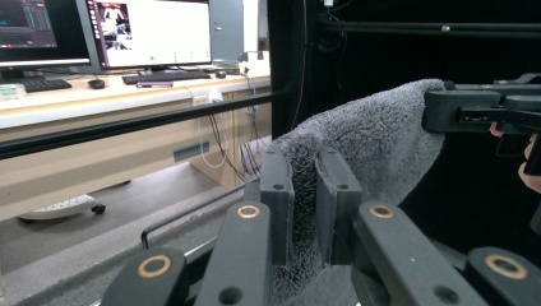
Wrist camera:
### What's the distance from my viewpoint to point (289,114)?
Approximately 1475 mm.

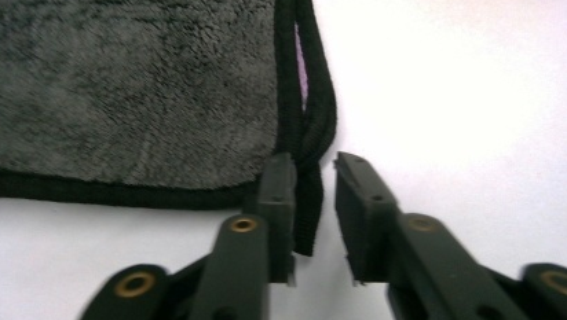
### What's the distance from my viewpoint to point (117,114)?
Approximately 111 mm.

